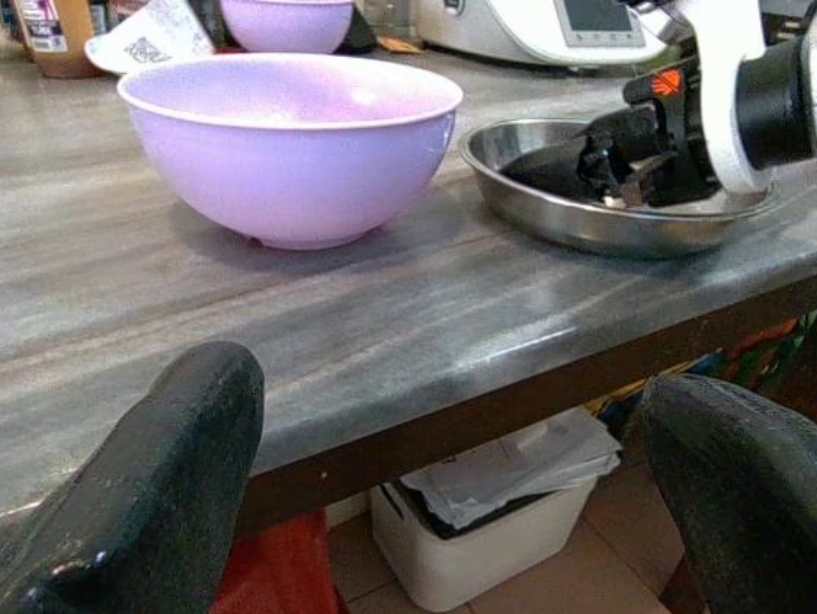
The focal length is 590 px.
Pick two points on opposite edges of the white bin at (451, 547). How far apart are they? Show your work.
Actual size ≈ 29.6 cm
Edge pixels: (380, 549), (562, 545)
Size in the image = sqrt((562 - 380)^2 + (549 - 545)^2) = 182 px
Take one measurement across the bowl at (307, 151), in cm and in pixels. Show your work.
Actual size ≈ 12.0 cm
Edge pixels: (146, 151), (445, 151)
Size in the image = 445 - 146 = 299 px
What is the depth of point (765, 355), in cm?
116.3
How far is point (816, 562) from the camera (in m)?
0.06
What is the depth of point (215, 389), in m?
0.08
